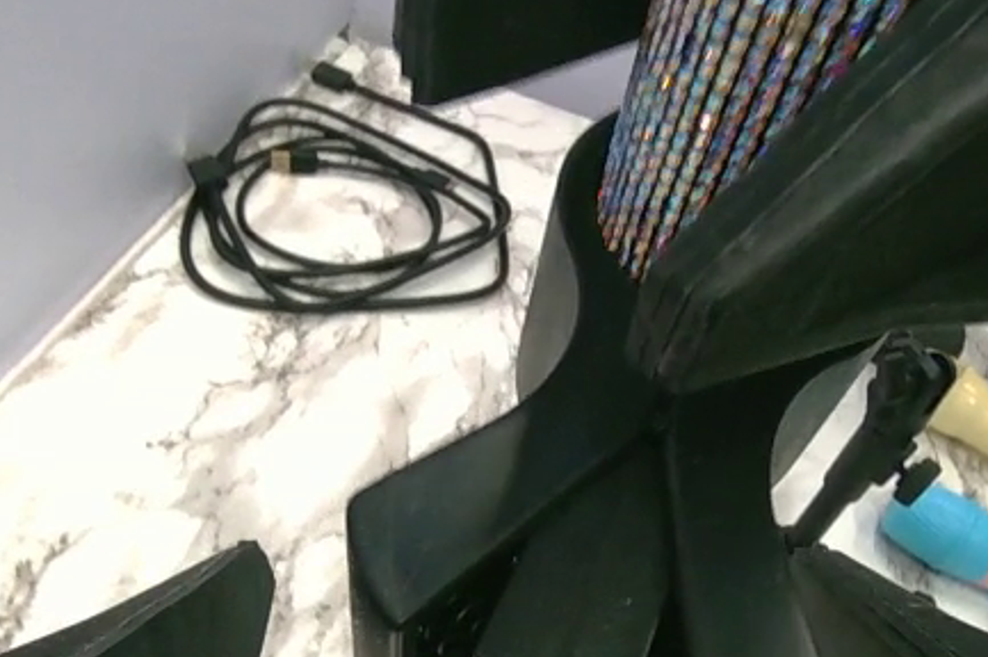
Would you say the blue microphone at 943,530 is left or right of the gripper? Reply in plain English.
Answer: In the photo, the blue microphone at 943,530 is found to the right of the gripper.
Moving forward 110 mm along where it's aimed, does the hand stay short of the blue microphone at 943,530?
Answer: yes
